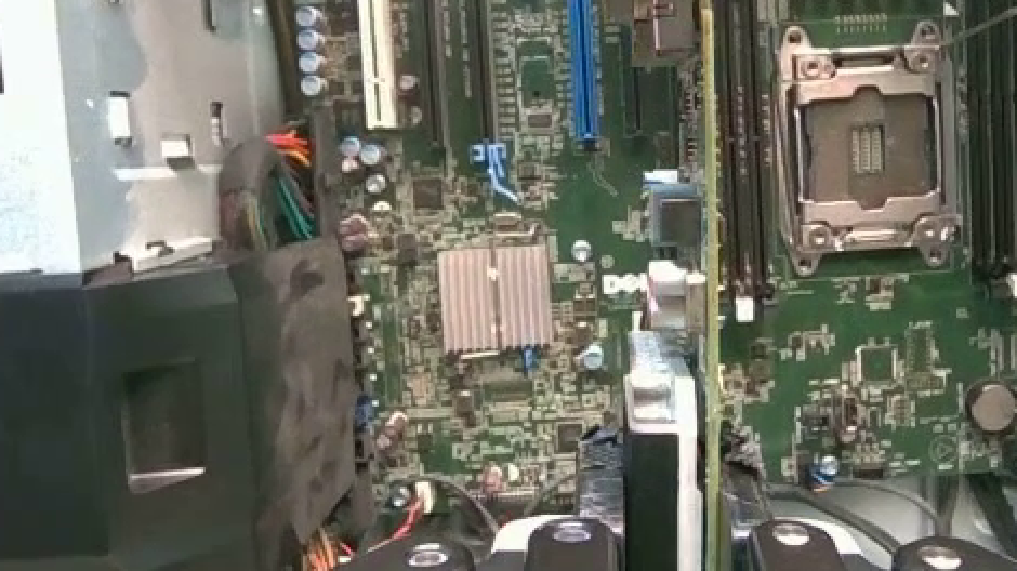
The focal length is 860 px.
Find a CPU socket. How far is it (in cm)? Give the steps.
Location: (866, 135)
Opposite edges: (861, 47), (870, 250)
Apparent size = √((870 - 861)² + (250 - 47)²) = 203 px
Real size ≈ 8.4 cm
Depth = focal length × real size / apparent size = 860 × 8.4 / 203 = 35.6 cm
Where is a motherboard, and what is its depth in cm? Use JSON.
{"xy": [524, 210], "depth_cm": 35.2}
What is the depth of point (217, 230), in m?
0.278
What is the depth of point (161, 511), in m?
0.218
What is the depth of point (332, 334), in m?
0.306
